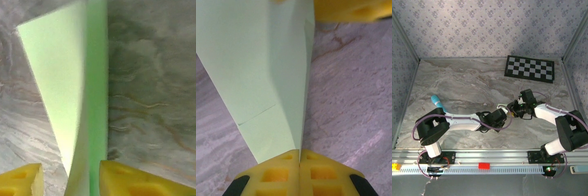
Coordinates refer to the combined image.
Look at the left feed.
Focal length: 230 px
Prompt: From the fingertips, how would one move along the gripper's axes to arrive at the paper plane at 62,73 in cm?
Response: Left 0.5 cm, up 2.1 cm, forward 5.5 cm.

